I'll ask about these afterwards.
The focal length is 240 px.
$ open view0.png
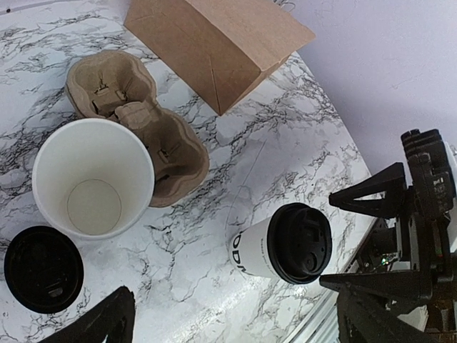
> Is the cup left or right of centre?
left
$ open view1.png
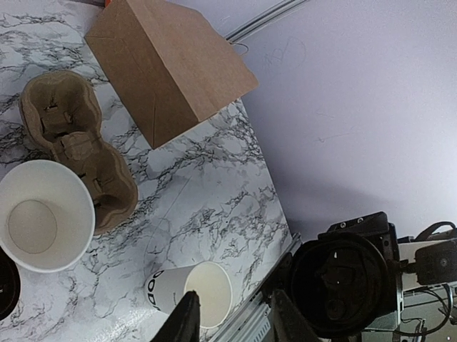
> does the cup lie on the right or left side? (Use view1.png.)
left
